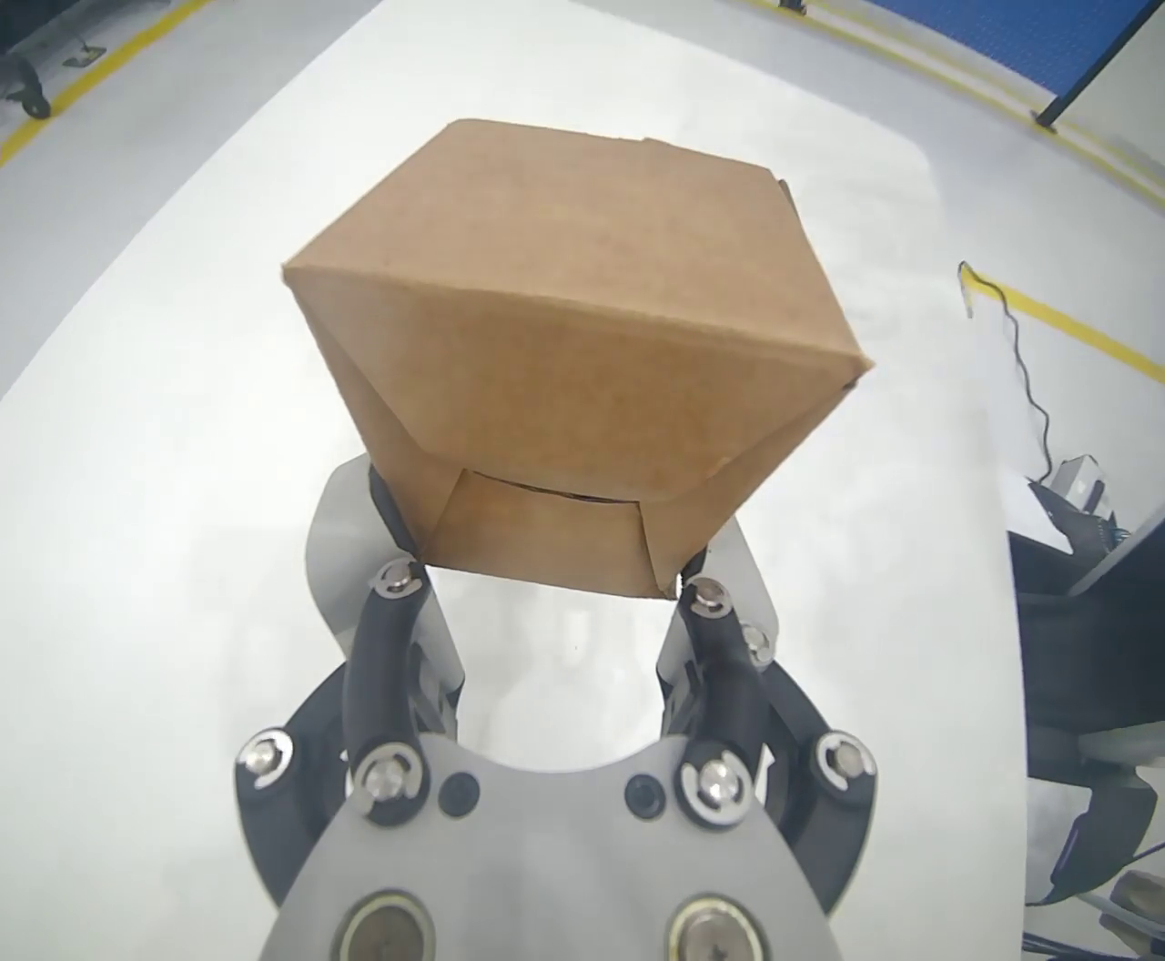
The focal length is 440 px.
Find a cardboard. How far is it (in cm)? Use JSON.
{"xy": [576, 345], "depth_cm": 5.8}
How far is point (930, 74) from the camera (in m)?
1.906
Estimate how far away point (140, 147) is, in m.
1.080
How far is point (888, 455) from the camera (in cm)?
28.4
